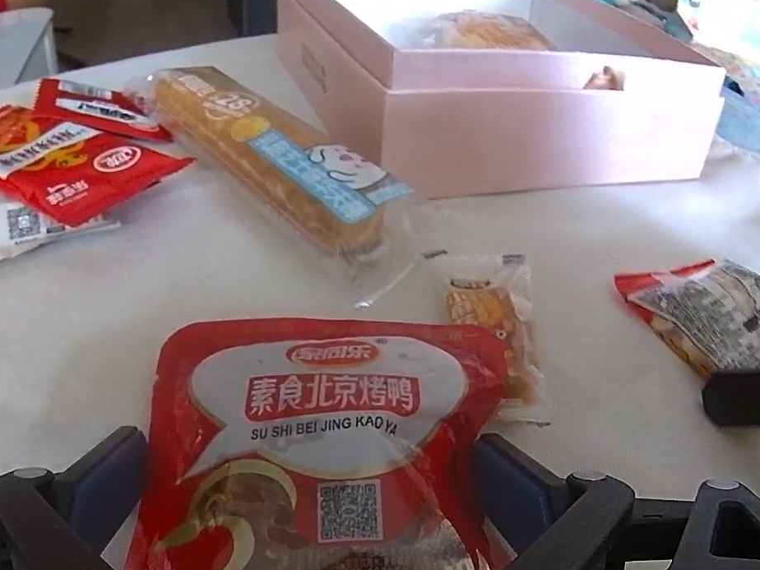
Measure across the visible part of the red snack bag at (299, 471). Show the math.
Actual size ≈ 7.1 cm
Edges: (149, 464), (470, 479)
Size in the image = √((470 − 149)² + (479 − 464)²) = 321 px
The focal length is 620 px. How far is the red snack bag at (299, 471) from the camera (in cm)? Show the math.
Depth = focal length × actual size ÷ size in the image = 620 × 7.1 ÷ 321 = 13.7 cm
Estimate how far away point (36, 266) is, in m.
0.219
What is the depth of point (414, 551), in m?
0.114
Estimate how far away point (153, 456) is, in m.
0.133
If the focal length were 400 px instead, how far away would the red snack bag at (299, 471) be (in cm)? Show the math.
Depth = focal length × actual size ÷ size in the image = 400 × 7.1 ÷ 321 = 8.8 cm
